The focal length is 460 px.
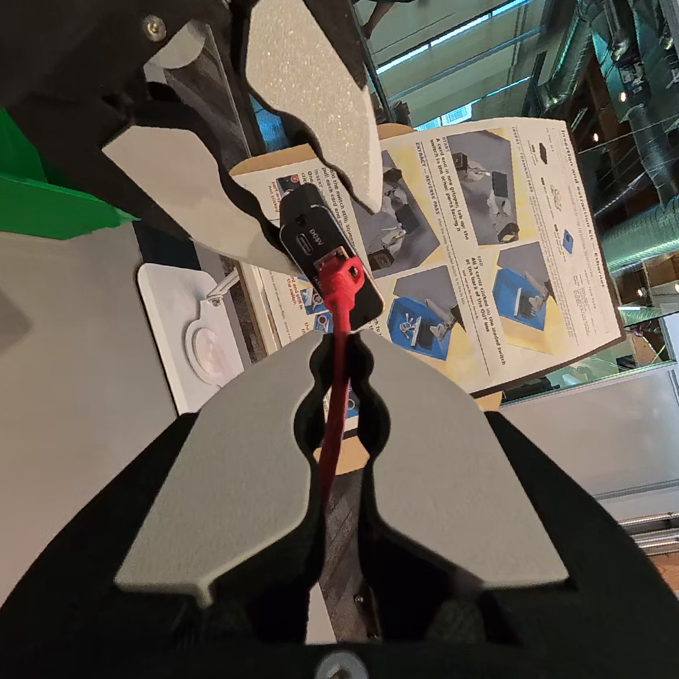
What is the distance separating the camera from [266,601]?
6.9 cm

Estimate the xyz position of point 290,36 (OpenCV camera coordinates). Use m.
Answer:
(-0.014, -0.088, 0.139)

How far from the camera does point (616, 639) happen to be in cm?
5.5

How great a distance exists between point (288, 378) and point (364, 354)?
2.1cm

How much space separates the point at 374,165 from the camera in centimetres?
17.9

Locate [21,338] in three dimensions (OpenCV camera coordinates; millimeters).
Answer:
(-252, 0, 368)

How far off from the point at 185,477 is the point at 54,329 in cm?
38.7

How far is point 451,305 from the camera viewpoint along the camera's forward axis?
1.600 feet

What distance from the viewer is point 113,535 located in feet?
0.228

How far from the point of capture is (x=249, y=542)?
0.223 feet

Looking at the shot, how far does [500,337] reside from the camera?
1.611ft

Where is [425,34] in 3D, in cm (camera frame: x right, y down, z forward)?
(91.0, -320.7, 499.9)

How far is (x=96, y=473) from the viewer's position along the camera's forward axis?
0.392 meters

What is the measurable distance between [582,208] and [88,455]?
611 millimetres

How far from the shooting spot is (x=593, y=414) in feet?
12.378
